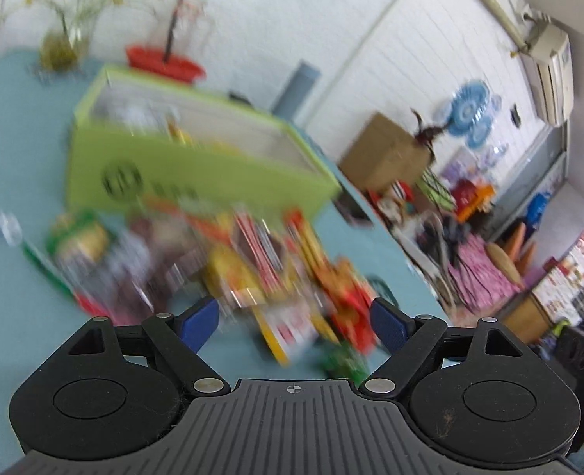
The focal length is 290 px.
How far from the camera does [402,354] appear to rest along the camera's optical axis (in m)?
0.074

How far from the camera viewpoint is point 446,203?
1.103m

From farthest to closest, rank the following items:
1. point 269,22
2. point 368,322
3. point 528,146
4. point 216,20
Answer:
point 528,146, point 269,22, point 216,20, point 368,322

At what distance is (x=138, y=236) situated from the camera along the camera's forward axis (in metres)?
0.182

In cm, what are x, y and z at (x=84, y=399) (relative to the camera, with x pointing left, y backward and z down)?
(4.9, -4.7, 3.8)

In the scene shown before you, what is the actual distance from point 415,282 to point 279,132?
0.345 metres

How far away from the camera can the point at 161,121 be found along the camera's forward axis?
0.814 ft

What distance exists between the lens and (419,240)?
822 mm

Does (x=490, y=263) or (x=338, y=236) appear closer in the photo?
(x=338, y=236)

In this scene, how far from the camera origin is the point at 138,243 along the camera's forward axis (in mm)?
178

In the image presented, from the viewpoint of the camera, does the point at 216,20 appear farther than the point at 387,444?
Yes

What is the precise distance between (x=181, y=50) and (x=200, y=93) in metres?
0.287

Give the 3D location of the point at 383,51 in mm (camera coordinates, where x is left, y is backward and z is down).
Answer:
(-280, -730, -571)

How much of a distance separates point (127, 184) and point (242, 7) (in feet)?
1.893

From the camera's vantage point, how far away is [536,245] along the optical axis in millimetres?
2418

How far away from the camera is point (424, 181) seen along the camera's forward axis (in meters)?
1.037

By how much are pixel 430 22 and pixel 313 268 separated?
94.2 cm

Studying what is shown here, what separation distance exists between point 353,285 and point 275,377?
12.0 cm

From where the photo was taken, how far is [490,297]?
3.504 ft

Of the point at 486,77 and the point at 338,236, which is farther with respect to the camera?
the point at 486,77

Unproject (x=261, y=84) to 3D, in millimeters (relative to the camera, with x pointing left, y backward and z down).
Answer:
(82, -698, -406)

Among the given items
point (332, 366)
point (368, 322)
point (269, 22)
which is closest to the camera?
point (332, 366)

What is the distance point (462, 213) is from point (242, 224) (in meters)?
1.709
